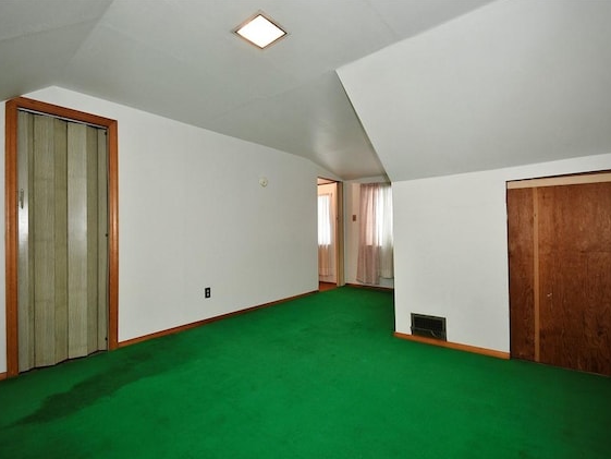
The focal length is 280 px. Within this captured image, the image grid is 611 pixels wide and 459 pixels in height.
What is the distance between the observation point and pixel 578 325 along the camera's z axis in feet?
6.85

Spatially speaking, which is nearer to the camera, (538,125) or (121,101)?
(538,125)

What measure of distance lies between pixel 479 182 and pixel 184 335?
128 inches

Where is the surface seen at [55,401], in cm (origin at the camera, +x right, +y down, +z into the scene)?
(-160, 110, 183)

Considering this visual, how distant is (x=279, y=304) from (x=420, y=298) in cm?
215

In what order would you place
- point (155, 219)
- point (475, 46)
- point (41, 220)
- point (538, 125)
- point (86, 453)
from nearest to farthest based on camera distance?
point (86, 453) < point (475, 46) < point (538, 125) < point (41, 220) < point (155, 219)

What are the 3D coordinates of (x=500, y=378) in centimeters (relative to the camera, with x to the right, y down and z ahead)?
(140, 107, 199)

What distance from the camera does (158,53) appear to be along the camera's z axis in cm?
196

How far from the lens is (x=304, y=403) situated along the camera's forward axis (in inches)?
69.0

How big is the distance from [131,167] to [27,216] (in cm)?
89

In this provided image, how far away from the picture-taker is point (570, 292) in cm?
213

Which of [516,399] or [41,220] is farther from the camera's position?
[41,220]

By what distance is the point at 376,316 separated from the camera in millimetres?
3542

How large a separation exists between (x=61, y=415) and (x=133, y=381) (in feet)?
1.42

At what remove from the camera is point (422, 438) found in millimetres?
1429

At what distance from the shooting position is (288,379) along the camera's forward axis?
2.05m

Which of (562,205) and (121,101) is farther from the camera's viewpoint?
(121,101)

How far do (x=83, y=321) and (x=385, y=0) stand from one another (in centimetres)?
330

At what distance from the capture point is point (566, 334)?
6.99 ft

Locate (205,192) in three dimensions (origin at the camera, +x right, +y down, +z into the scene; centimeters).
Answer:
(-121, -45, 343)

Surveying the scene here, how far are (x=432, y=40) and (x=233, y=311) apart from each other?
11.2ft

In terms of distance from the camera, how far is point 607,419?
1.54 metres

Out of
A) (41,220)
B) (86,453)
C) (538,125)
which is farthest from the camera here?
(41,220)
